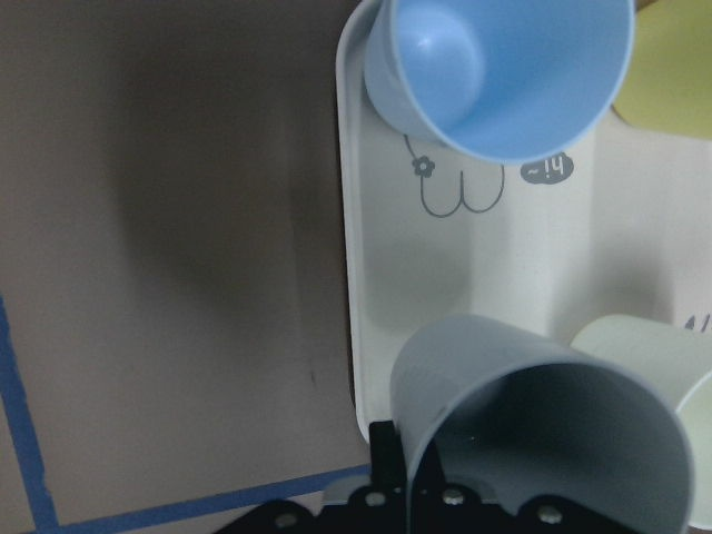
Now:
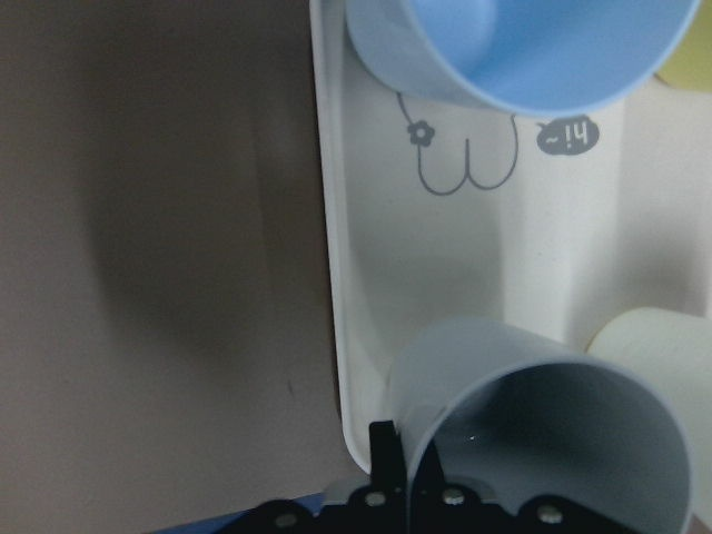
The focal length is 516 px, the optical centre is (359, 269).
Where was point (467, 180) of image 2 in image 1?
[462, 205]
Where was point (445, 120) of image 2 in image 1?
[443, 156]
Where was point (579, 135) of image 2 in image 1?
[556, 167]
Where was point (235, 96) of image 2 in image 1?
[273, 137]
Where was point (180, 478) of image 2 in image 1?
[219, 454]
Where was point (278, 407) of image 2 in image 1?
[302, 394]
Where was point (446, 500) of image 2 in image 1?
on the gripper
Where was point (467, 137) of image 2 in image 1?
[462, 169]
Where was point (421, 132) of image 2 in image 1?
[423, 166]
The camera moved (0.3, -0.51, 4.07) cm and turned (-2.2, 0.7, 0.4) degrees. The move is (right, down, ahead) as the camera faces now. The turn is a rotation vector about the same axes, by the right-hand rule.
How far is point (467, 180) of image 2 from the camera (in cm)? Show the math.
Same point in image 1: (462, 205)
Lens distortion: small
Corrected for the turn = (462, 205) rotated by (2.2, -0.7, -0.4) degrees = (455, 184)
Disparity in x = 455 - 467 = -12 px
Pixels from centre = 455 - 359 = 96 px
Depth = (focal length × move right - pixels from centre × move ahead) / disparity = (516 × 0.3 - 96 × 4.07) / (-12) = (154.8 - 390.72) / (-12) = -235.92 / (-12) = 19.7 cm
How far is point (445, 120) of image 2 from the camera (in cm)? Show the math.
Same point in image 1: (443, 156)
Lens distortion: small
Corrected for the turn = (443, 156) rotated by (2.2, -0.7, -0.4) degrees = (436, 135)
Disparity in y = 135 - 120 = 15 px
Pixels from centre = 135 - 269 = -134 px
Depth = (focal length × move down - pixels from centre × move ahead) / disparity = (516 × (-0.51) - (-134) × 4.07) / 15 = (-263.16 - (-545.38)) / 15 = 282.22 / 15 = 18.8 cm
